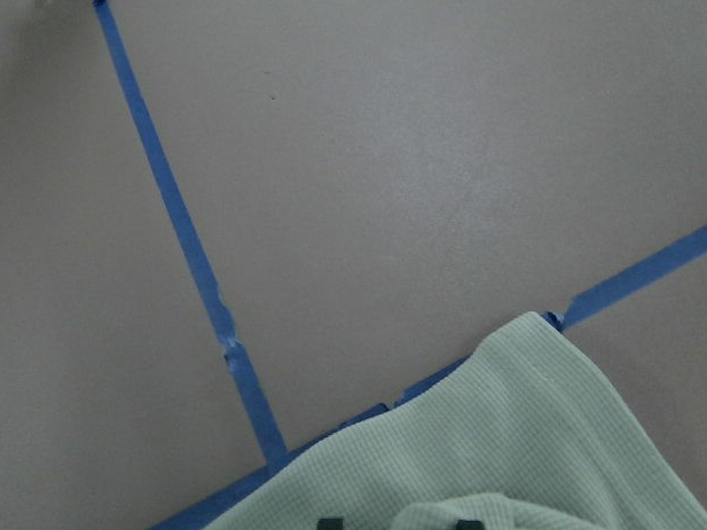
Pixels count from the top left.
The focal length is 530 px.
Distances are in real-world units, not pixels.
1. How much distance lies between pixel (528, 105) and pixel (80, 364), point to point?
Approximately 10.0 inches.
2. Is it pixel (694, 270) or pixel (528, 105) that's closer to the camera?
Pixel (694, 270).
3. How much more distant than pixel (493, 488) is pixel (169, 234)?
Approximately 3.5 inches.
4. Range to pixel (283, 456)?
Approximately 8.5 inches.
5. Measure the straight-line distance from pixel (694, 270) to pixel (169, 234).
Approximately 9.6 inches.
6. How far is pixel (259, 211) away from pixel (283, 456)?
Approximately 4.8 inches.
